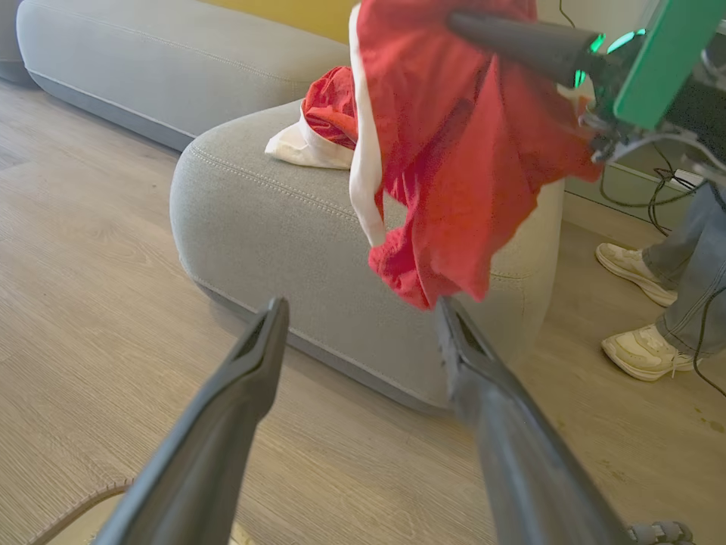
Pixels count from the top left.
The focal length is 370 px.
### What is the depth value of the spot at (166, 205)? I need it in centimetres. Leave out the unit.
98.7

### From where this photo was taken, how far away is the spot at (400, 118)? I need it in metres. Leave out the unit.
0.210

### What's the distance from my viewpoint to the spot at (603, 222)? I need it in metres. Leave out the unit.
1.406

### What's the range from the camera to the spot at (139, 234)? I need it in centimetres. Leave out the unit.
88.2

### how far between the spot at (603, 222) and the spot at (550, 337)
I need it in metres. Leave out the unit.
0.812

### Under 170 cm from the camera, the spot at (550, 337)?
Yep.

